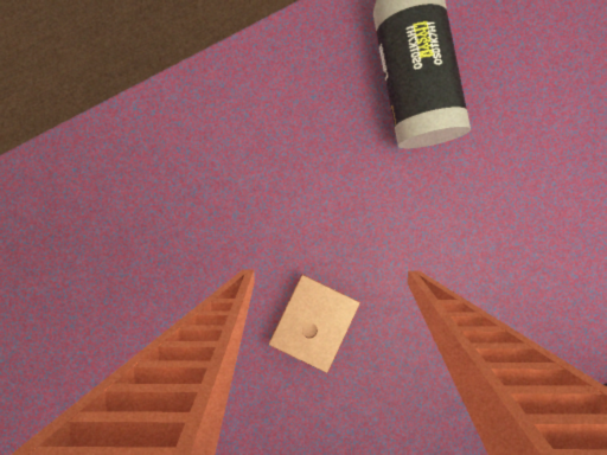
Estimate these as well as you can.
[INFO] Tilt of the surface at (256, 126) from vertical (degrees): 90
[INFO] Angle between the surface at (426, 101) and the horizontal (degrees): 21
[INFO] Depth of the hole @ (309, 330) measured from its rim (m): 0.006
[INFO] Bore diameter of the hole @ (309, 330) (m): 0.012
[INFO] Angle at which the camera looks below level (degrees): 86
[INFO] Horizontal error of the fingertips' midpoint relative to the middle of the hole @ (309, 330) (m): 0.051
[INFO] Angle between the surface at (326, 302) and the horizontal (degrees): 0
